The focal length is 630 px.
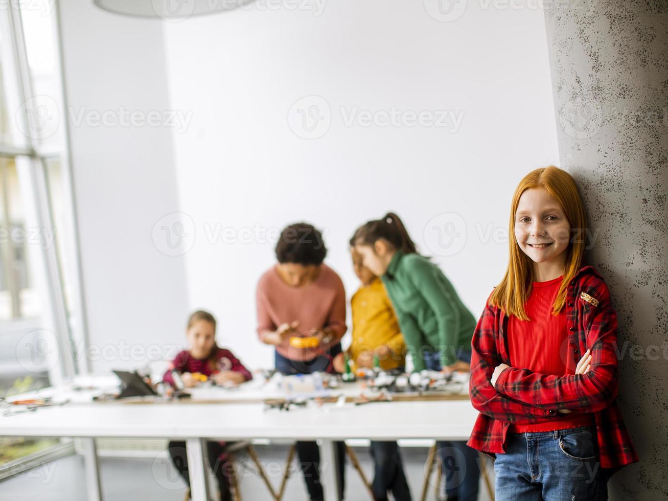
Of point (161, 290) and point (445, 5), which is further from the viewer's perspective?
point (161, 290)

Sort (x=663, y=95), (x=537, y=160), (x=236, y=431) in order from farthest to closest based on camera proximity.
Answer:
(x=537, y=160)
(x=236, y=431)
(x=663, y=95)

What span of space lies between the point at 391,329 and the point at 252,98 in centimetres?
268

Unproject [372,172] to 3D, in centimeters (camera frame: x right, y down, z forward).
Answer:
(32, -64, 514)

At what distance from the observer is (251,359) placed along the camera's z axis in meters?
5.59

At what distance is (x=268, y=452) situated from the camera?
527 centimetres

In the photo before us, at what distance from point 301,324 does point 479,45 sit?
253 centimetres

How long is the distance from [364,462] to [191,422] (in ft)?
7.64

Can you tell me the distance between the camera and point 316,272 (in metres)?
4.16

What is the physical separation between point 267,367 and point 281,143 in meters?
1.96

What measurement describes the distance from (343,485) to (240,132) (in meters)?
3.15

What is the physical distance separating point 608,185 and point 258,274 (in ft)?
13.2

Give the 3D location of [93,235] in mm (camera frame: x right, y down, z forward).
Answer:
(-2199, -138, 5697)

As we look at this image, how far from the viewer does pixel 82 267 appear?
5731mm

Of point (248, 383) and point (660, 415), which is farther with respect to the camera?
point (248, 383)

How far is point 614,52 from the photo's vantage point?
5.95ft

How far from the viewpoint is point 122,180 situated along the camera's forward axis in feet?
18.6

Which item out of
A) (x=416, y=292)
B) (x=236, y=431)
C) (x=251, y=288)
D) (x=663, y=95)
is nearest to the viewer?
(x=663, y=95)

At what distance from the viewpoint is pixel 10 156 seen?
17.9 ft

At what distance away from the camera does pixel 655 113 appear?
1.79 metres

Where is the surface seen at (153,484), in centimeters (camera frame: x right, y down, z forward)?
(-138, 179, 478)

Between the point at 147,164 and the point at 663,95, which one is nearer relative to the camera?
the point at 663,95

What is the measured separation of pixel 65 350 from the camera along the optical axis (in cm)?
577
